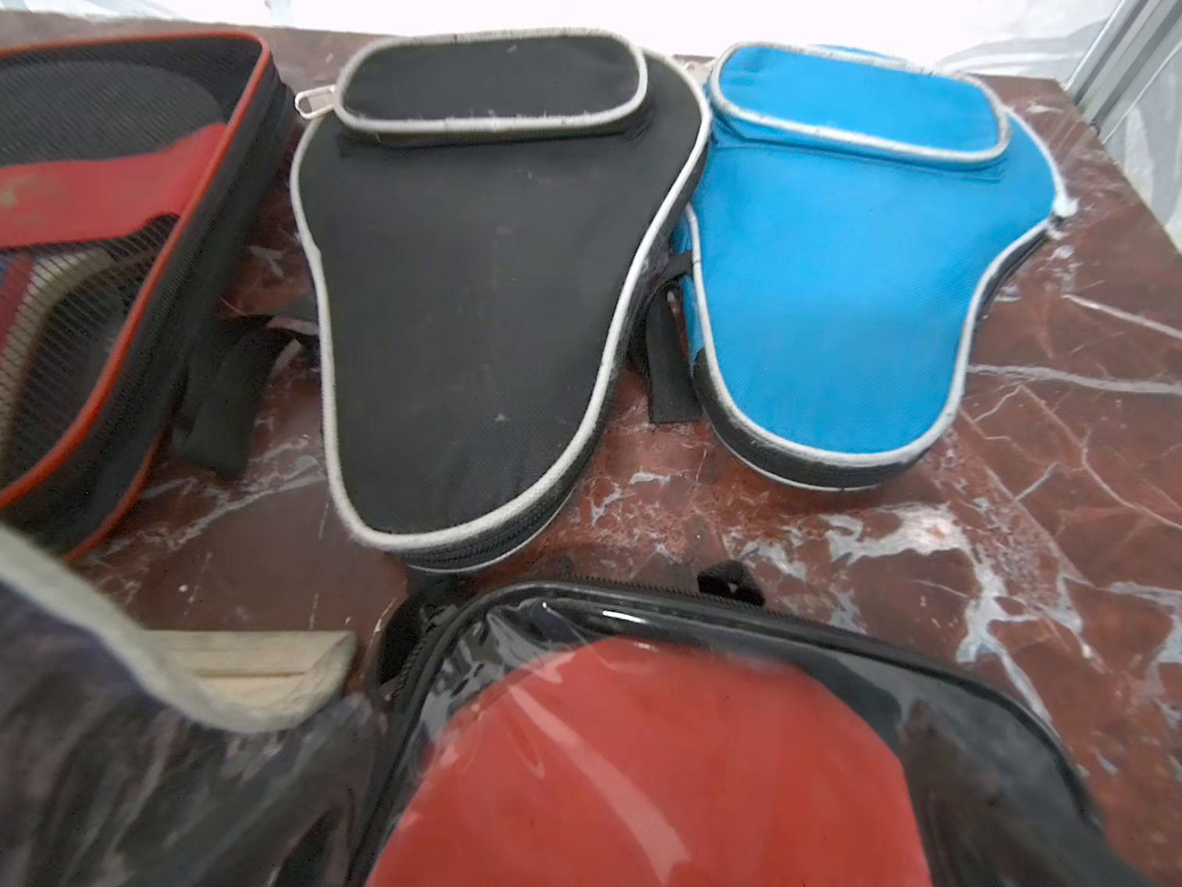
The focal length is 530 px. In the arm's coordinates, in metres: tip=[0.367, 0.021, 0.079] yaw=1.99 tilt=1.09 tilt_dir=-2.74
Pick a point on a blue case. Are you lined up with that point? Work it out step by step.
Blue case: pixel (881, 192)
Spot straight below the gripper: (630, 749)
Offset right in the image ≈ 0.108 m
Offset up in the image ≈ 0.200 m
Image right, in the arm's axes = (cos(yaw), sin(yaw)) = (cos(1.99), sin(1.99)) = (-0.407, 0.913)
Image up, in the arm's axes = (-sin(yaw), cos(yaw)) = (-0.913, -0.407)
Move = offset right × image right + offset up × image up = 0.108 × (-0.407, 0.913) + 0.200 × (-0.913, -0.407) = (-0.227, 0.017) m
Target = tip + move = (0.367, 0.021) + (-0.227, 0.017) = (0.140, 0.038) m
Distance to move = √((-0.227)² + 0.017²) = 0.228 m
Lined up (within 0.02 m)? 0.228 ≥ 0.02, so no
